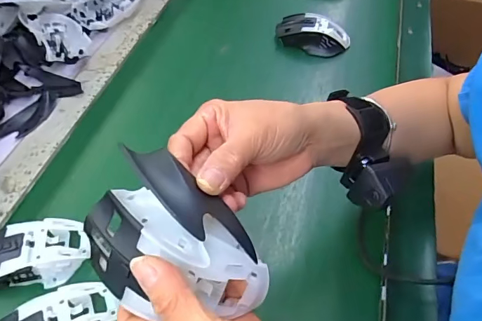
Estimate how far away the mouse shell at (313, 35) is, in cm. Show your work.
Opposite edges: (278, 22), (349, 48)
Actual size ≈ 11.8 cm
Size in the image = √((349 - 278)² + (48 - 22)²) = 76 px
Focal length ≈ 400 px
Distance from the camera = focal length × actual size / size in the image = 400 × 11.8 / 76 = 62.1 cm
